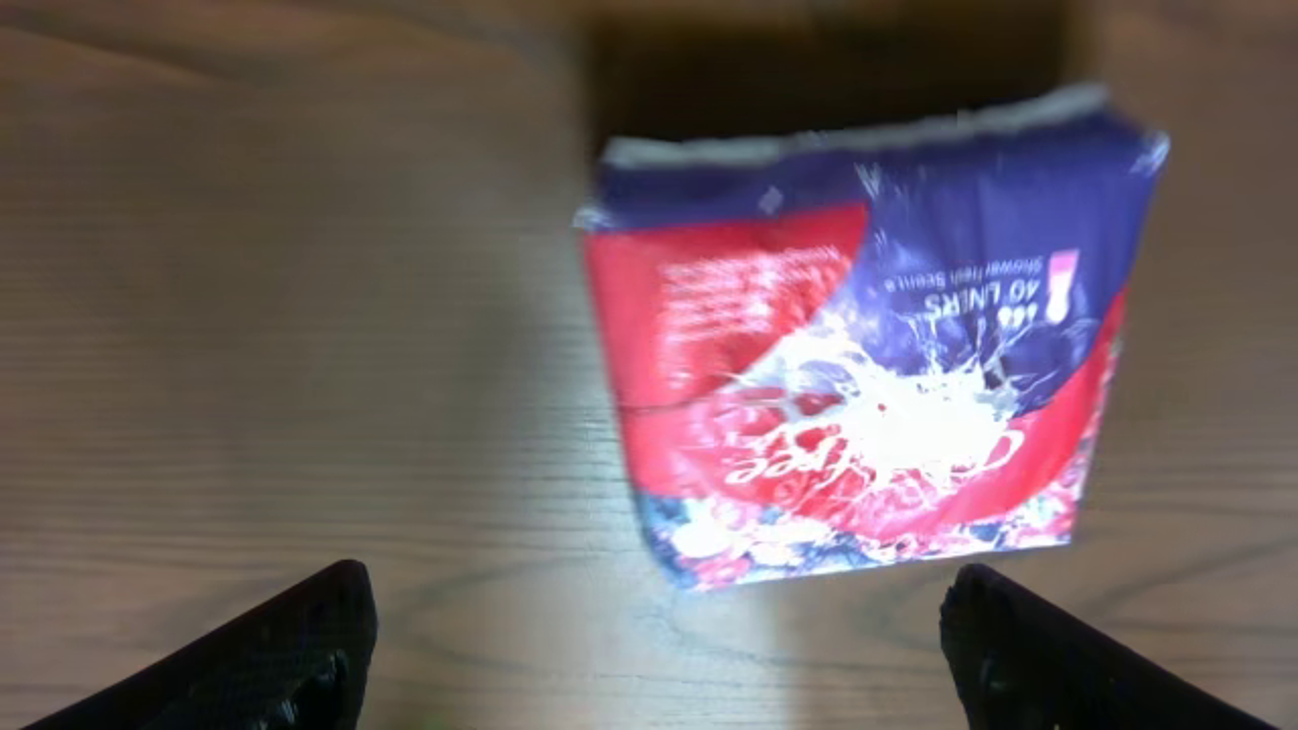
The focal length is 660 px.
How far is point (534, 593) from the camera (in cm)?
27.3
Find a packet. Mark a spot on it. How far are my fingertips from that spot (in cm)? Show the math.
Where the fingertips would meet: pixel (647, 599), depth ≈ 9.5 cm
Packet: pixel (858, 282), depth ≈ 14.8 cm
Forward = object depth - fingertip depth = 14.8 - 9.5 = 5.3 cm
Right of the fingertips ≈ 4.7 cm
Down from the fingertips ≈ -5.2 cm
Straight-line distance = √(forward² + right² + down²) = √(5.3² + 4.7² + (-5.2)²) = 8.8 cm
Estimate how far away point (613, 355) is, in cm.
16.9
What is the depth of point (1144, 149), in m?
0.144
